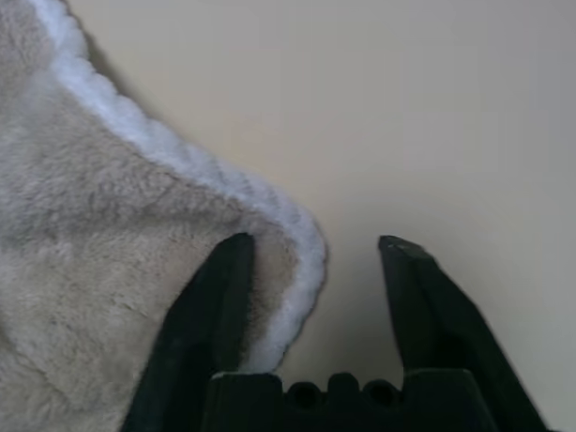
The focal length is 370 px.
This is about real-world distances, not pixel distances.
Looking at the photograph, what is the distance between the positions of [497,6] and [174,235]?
183 mm

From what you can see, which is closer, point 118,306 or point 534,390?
point 118,306

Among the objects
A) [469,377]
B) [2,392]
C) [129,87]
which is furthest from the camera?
[129,87]

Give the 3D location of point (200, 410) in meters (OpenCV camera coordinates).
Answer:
(-0.016, 0.036, 0.066)

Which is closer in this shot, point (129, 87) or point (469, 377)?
point (469, 377)

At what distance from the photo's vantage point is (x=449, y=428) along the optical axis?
0.057 m

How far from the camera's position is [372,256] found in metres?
0.136

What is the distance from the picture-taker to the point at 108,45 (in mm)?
131

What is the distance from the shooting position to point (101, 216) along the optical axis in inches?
4.00

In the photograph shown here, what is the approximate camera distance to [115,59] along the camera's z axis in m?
0.131

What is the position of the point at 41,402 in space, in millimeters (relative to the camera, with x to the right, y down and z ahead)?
(-61, 46, 89)

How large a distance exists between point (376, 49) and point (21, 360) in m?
0.164

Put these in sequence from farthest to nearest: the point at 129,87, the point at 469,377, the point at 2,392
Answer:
the point at 129,87 > the point at 2,392 > the point at 469,377

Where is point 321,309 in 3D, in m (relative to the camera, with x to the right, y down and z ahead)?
(0.012, 0.033, 0.128)

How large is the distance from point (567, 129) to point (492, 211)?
5.9 cm

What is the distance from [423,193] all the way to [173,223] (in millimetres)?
96

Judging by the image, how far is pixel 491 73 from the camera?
0.543 feet

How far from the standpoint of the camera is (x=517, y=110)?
0.164 m

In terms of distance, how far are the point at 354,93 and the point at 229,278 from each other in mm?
97

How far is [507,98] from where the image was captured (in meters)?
0.165

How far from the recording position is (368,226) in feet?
0.452

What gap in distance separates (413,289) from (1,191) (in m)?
0.110

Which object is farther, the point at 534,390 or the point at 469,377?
the point at 534,390
